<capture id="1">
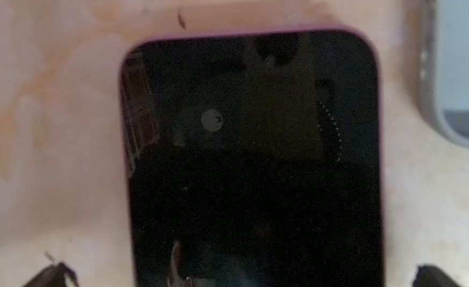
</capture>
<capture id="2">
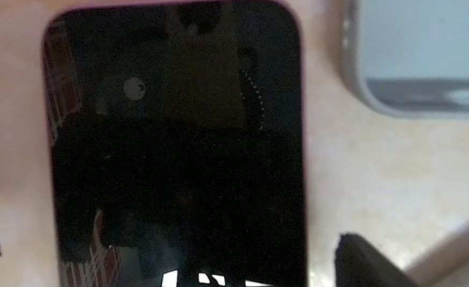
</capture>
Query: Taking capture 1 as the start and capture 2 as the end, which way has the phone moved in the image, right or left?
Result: Left.
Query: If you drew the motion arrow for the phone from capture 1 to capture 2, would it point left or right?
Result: Left.
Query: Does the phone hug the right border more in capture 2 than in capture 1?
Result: No.
